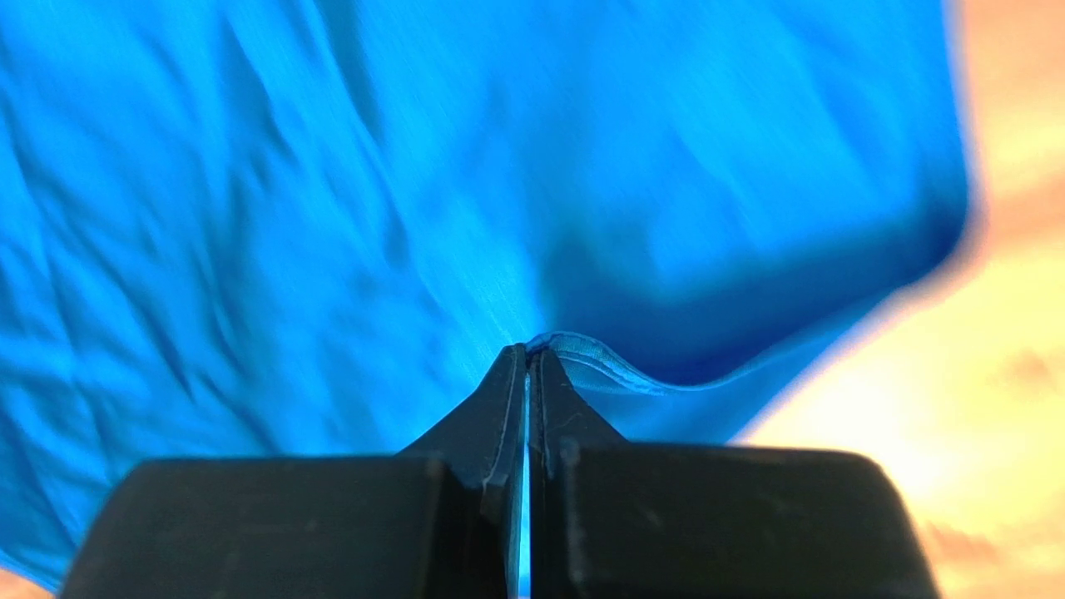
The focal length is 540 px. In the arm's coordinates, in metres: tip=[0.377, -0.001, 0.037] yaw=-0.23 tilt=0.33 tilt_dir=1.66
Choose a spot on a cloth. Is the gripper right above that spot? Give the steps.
Cloth: pixel (342, 190)
Where the gripper would land: (532, 311)
Error right in the picture ≈ -0.061 m
Error up in the picture ≈ 0.035 m
Picture right, in the arm's axes = (cos(yaw), sin(yaw)) = (cos(-0.23), sin(-0.23)) = (0.974, -0.228)
Picture up, in the arm's axes = (-sin(yaw), cos(yaw)) = (0.228, 0.974)
Move = error right × picture right + error up × picture up = -0.061 × (0.974, -0.228) + 0.035 × (0.228, 0.974) = (-0.051, 0.048) m
Target = tip + move = (0.377, -0.001) + (-0.051, 0.048) = (0.326, 0.047) m
Distance to move = √((-0.051)² + 0.048²) = 0.070 m
Lined up (within 0.02 m)? 0.070 ≥ 0.02, so no
